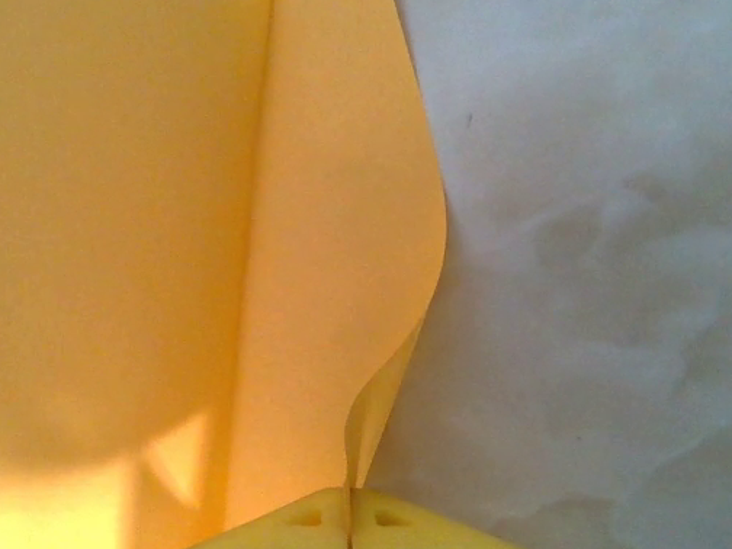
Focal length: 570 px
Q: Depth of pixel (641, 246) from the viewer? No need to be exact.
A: 8 centimeters
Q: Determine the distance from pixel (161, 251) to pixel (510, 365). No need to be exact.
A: 7 centimeters
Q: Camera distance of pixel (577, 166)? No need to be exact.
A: 8 centimeters
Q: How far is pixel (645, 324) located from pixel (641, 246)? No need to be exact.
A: 1 centimeter
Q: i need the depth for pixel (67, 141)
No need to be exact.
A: 10 centimeters
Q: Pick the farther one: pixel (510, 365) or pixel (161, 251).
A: pixel (161, 251)
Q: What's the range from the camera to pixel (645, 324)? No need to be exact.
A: 8 centimeters
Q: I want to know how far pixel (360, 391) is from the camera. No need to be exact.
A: 10 centimeters
